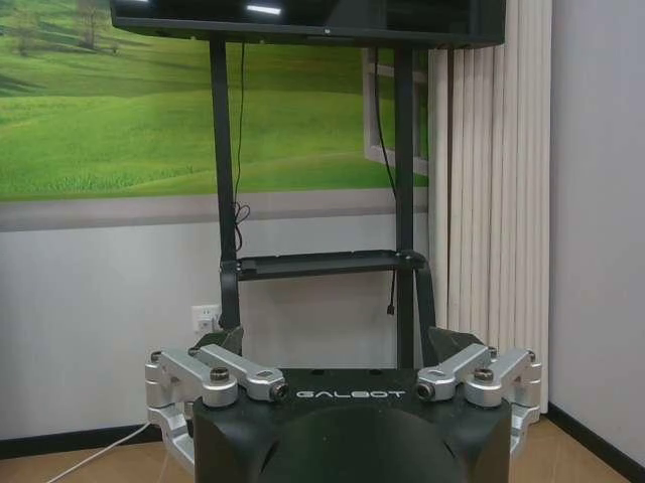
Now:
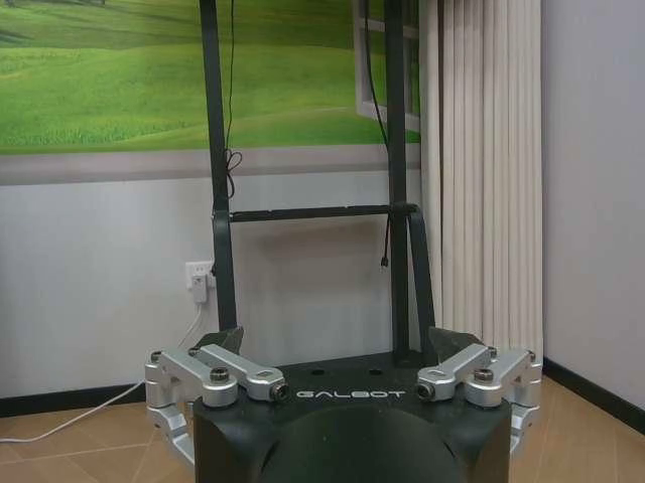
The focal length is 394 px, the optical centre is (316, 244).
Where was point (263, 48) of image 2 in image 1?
[272, 94]
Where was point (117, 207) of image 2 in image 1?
[125, 252]
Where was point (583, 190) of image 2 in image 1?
[590, 242]
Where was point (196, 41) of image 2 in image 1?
[205, 88]
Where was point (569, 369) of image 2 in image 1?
[574, 417]
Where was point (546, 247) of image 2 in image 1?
[552, 293]
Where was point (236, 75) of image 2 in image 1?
[244, 121]
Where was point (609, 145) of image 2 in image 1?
[618, 202]
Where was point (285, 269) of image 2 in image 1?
[291, 312]
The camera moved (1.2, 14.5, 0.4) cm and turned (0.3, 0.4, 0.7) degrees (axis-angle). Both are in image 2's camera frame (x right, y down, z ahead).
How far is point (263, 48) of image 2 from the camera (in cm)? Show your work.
Match in image 1: (272, 94)
Lens distortion: small
Without the rotation = (272, 94) rotated by (-0.3, -0.4, -0.7) degrees = (267, 97)
Disparity in y = 97 - 48 = 49 px
Pixels from centre = 97 - 244 = -147 px
Depth = (focal length · move down - pixels from centre · move ahead) / disparity = (394 · 14.5 - (-147) · 0.4) / 49 = (5713 - (-58.8)) / 49 = 5771.8 / 49 = 117.8 cm
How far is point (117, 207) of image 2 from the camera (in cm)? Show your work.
Match in image 1: (125, 252)
Lens distortion: small
Without the rotation = (125, 252) rotated by (-0.3, -0.4, -0.7) degrees = (122, 256)
Disparity in y = 256 - 207 = 49 px
Pixels from centre = 256 - 244 = 12 px
Depth = (focal length · move down - pixels from centre · move ahead) / disparity = (394 · 14.5 - 12 · 0.4) / 49 = (5713 - 4.8) / 49 = 5708.2 / 49 = 116.5 cm
